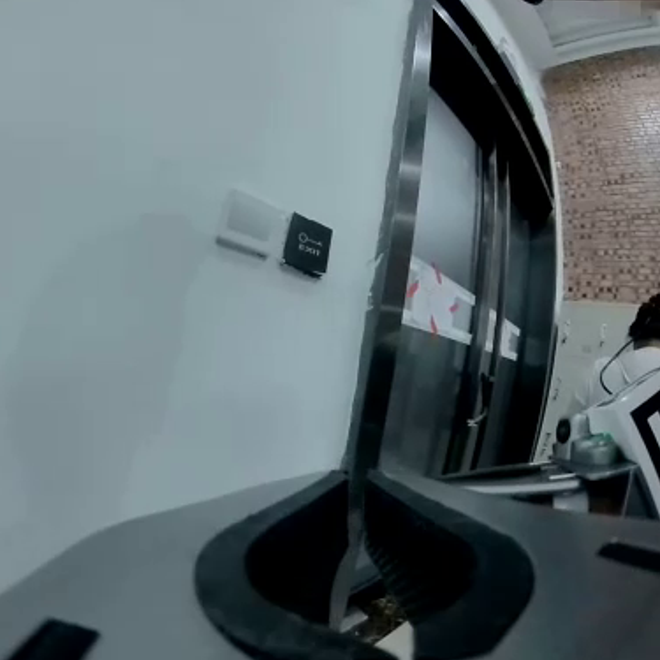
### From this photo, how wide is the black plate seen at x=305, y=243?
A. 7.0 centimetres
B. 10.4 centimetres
A

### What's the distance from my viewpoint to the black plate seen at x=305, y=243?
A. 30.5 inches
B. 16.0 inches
B

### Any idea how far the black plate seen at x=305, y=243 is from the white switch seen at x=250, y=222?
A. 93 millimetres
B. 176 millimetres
A

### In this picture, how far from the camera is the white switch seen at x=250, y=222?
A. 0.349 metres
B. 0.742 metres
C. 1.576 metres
A

